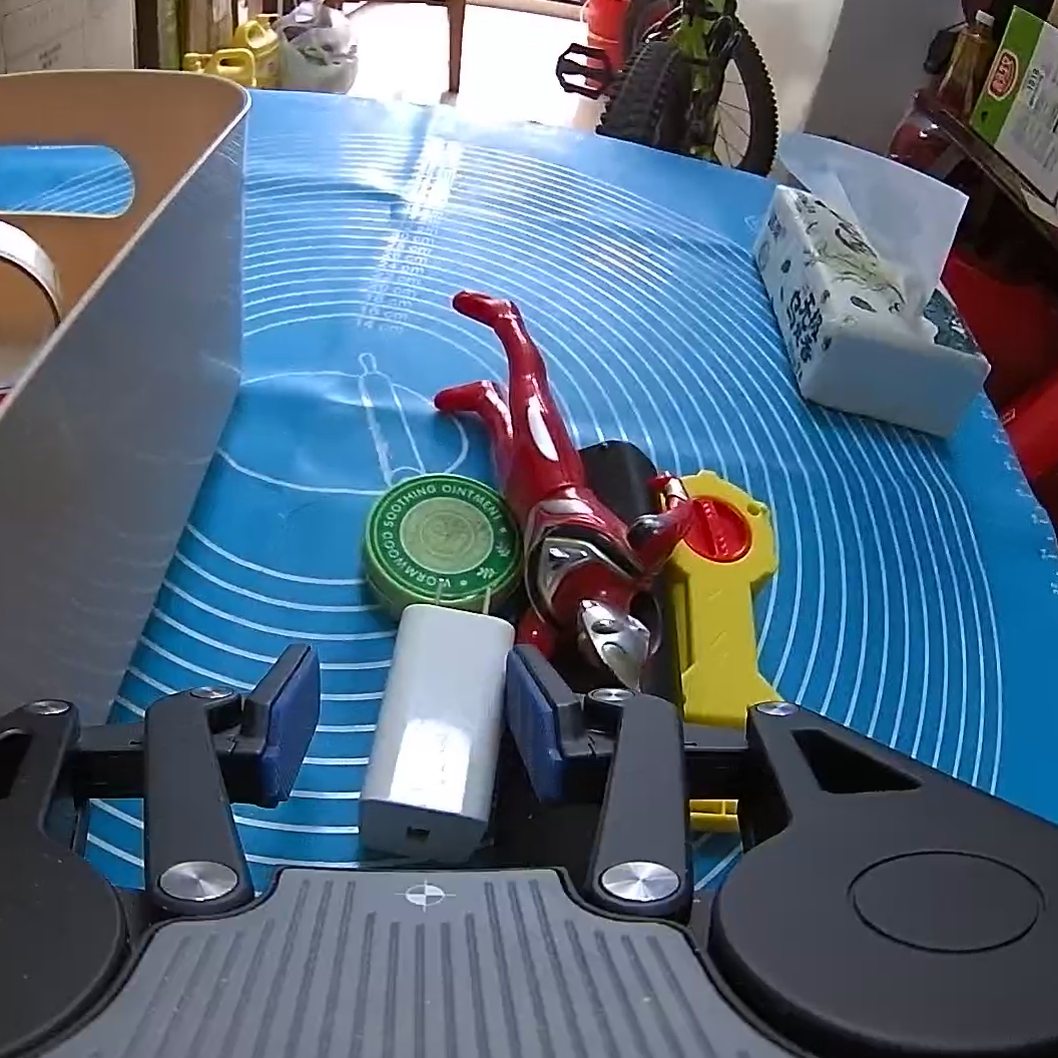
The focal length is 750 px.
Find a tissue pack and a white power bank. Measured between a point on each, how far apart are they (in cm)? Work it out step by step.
Tissue pack: pixel (865, 316), depth ≈ 27.1 cm
White power bank: pixel (439, 726), depth ≈ 15.4 cm
Offset in the image plane ≈ 22.1 cm
Depth offset = 27.1 − 15.4 = 11.7 cm
Total distance = √(offset in the image plane² + depth offset²) = √(22.1² + 11.7²) = 25.0 cm
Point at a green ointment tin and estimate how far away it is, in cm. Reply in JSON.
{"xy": [444, 546], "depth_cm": 21.7}
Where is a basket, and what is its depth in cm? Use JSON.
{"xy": [108, 431], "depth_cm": 14.8}
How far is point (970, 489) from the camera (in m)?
0.282
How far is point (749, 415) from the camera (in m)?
0.297
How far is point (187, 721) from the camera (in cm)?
8.7
